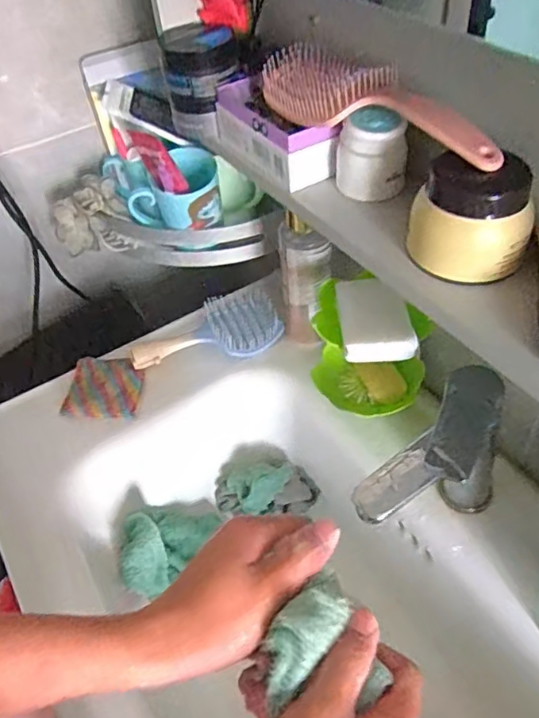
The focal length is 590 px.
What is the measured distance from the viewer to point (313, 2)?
50.9 centimetres

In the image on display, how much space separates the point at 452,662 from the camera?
21.86 inches

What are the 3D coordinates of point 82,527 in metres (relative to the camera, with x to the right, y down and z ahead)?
(-0.198, 0.179, 0.629)

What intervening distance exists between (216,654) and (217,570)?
0.145 feet

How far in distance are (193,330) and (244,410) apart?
0.122 m

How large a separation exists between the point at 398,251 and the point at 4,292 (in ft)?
1.952

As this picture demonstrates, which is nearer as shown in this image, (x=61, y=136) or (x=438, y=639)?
(x=438, y=639)

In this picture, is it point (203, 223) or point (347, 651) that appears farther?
point (203, 223)

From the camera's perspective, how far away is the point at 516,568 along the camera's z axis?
0.545m

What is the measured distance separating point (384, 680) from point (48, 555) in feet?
1.340

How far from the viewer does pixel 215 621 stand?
33.0cm

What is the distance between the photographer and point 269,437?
733mm

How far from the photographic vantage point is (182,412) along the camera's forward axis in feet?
2.252

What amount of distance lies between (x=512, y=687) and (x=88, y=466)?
0.462 metres

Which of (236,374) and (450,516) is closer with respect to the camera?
(450,516)

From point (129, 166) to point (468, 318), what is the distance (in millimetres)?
486

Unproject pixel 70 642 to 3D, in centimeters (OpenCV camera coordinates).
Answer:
(-10.8, 15.3, 32.2)

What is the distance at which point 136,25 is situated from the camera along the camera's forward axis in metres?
0.678

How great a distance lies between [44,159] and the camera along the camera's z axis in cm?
73.1

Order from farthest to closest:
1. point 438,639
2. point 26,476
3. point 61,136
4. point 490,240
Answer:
point 61,136 > point 26,476 > point 438,639 > point 490,240

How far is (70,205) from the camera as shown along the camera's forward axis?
0.721 m

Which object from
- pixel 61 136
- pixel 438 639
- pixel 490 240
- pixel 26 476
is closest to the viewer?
pixel 490 240

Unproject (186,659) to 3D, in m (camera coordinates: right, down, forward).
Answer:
(-0.046, 0.165, 0.327)
